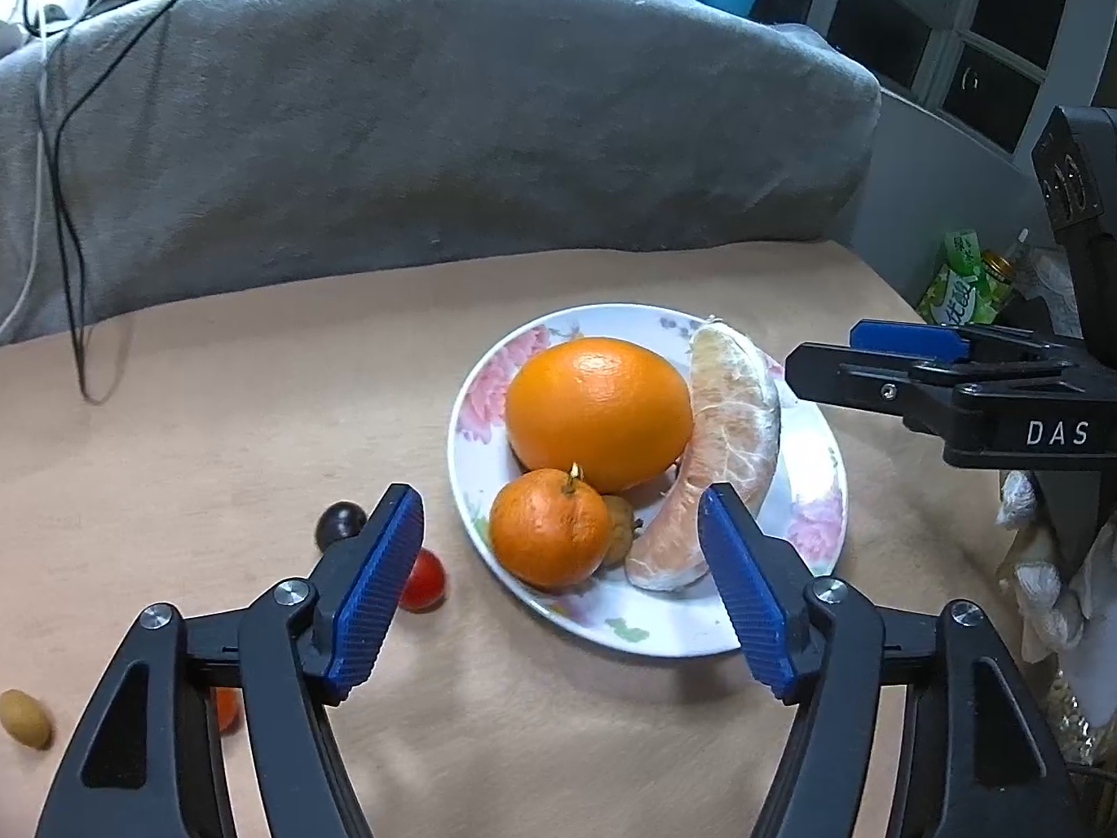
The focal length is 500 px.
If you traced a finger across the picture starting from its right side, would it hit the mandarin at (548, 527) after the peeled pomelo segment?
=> Yes
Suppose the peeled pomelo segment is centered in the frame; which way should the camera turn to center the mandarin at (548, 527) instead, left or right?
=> Left
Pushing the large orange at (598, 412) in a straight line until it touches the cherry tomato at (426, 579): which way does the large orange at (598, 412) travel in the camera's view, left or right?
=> Left
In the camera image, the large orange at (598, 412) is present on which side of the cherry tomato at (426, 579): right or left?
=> Right
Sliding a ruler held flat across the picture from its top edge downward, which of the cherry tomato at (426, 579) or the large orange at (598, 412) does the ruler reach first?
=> The large orange
